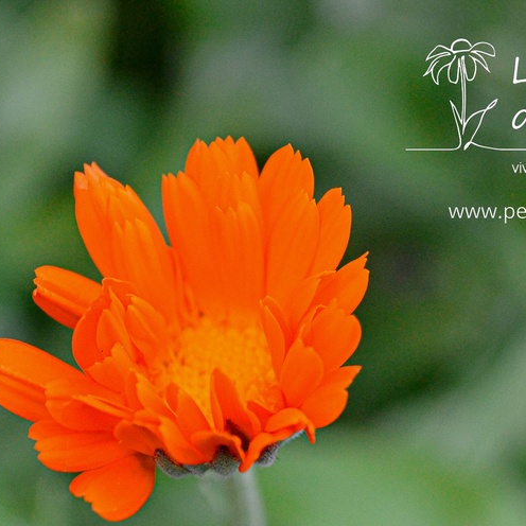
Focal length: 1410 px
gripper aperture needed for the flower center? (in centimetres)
1.5 cm.
